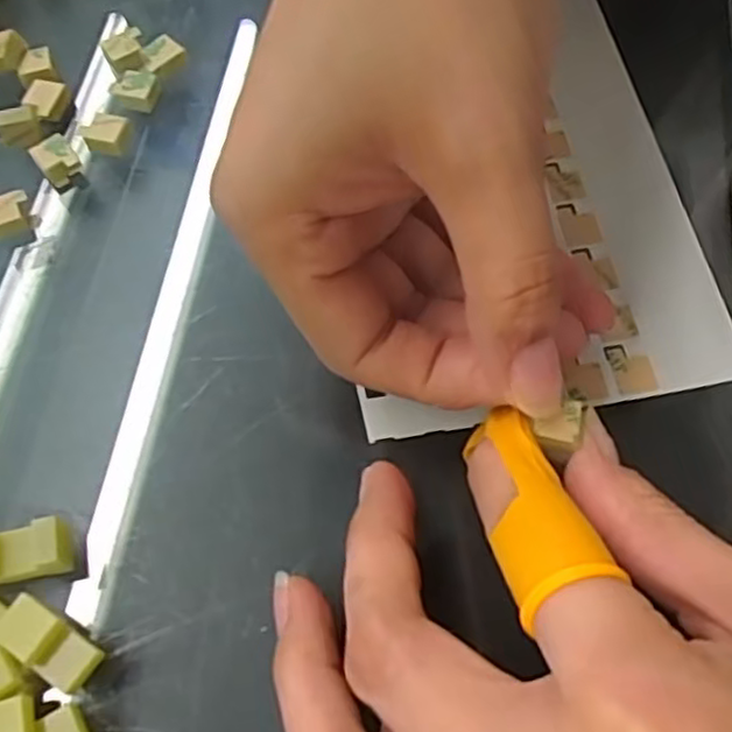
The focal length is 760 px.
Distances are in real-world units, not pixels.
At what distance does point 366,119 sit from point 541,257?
1.58 inches

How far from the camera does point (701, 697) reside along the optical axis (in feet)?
0.34

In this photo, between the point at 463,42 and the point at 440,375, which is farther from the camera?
the point at 440,375

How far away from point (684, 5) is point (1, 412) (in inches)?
31.56

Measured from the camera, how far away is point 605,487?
15.3 cm

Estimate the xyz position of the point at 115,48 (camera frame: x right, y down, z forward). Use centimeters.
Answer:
(-7.5, -9.6, 23.0)

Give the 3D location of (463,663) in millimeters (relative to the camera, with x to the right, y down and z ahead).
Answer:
(16, 49, 126)

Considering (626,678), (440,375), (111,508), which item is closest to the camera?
(626,678)

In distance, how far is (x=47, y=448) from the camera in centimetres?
89.0

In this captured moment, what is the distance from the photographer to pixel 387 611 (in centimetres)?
13.2

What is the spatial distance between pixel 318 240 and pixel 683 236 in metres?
0.11

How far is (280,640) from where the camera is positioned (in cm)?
14.7

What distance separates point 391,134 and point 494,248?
28mm

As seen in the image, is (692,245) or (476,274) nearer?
(476,274)

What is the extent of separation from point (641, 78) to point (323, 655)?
9.81 inches

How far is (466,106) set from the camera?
0.432 feet

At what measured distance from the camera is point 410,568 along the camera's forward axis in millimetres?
144

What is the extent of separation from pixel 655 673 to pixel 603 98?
156 mm

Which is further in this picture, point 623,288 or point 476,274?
point 623,288

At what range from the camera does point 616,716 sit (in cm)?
10.4

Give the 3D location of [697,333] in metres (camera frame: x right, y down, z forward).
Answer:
(0.083, -0.008, 0.192)

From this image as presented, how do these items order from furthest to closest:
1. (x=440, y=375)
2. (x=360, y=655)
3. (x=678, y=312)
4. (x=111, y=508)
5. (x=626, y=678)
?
(x=111, y=508), (x=678, y=312), (x=440, y=375), (x=360, y=655), (x=626, y=678)

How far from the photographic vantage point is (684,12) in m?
0.28
